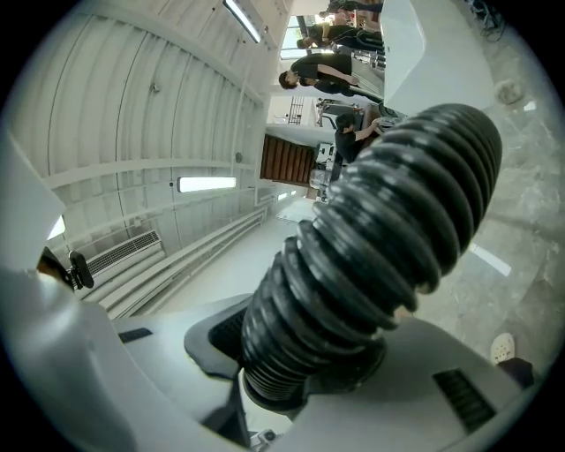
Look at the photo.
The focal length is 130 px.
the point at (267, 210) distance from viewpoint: 4625 mm
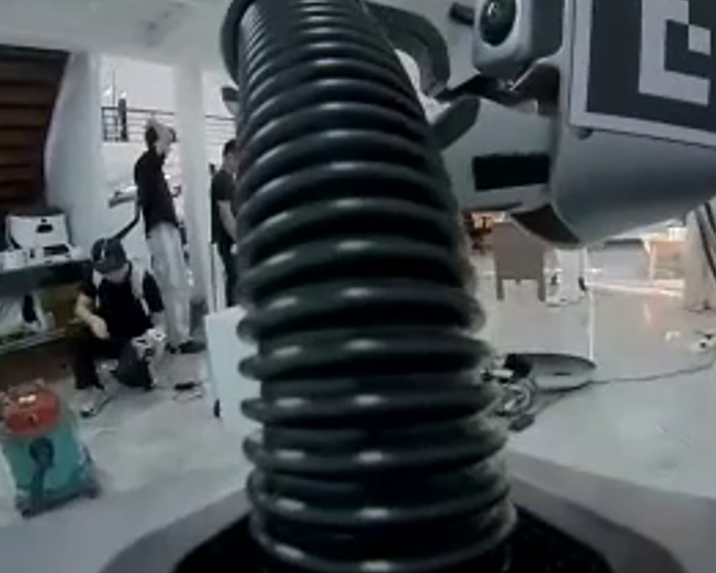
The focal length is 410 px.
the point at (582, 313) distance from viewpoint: 2940 mm
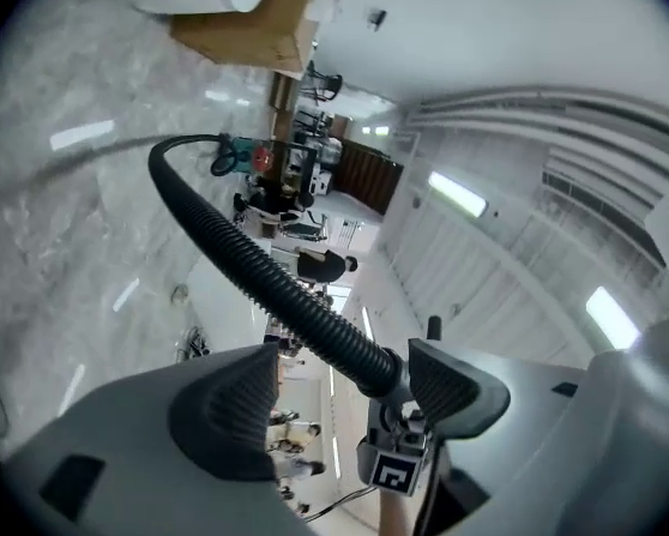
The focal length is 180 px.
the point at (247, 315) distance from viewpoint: 1546 mm
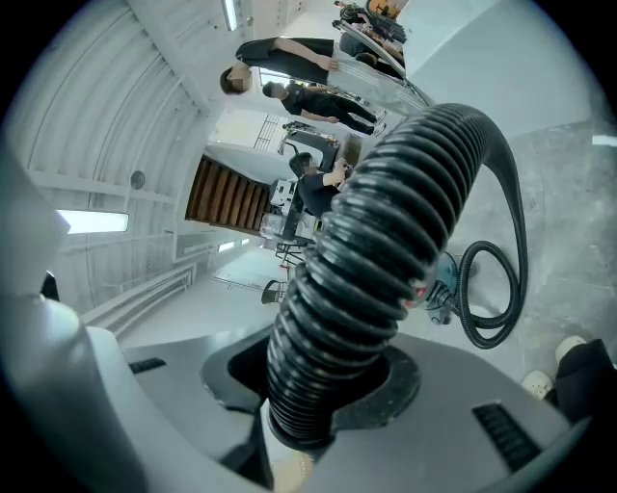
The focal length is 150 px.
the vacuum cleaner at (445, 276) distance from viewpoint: 443 mm
